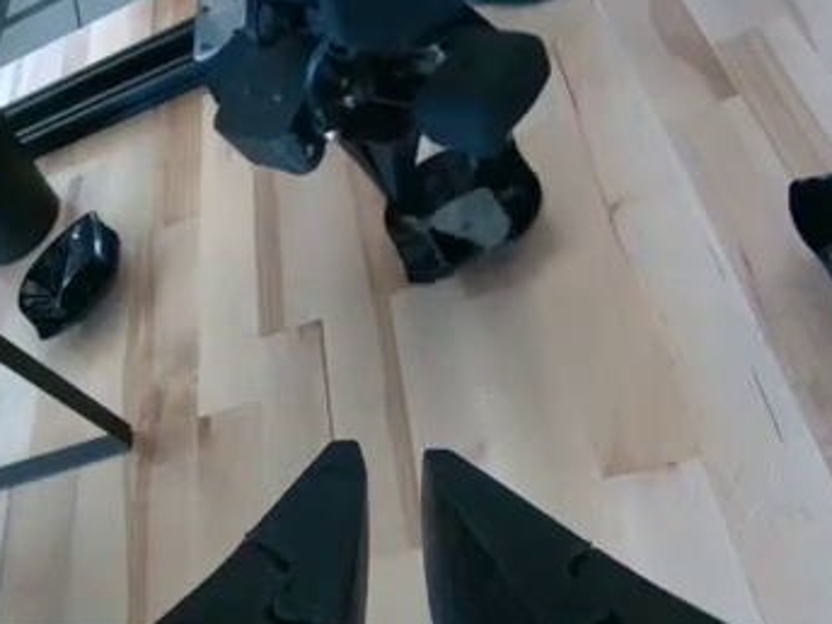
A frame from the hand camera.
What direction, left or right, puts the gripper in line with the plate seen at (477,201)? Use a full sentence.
From the hand's current position, the plate seen at (477,201) is to the right.
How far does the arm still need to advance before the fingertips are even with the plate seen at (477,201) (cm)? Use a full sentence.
Along the gripper's pointing direction, the plate seen at (477,201) lies ahead of the fingertips by 32.2 cm.
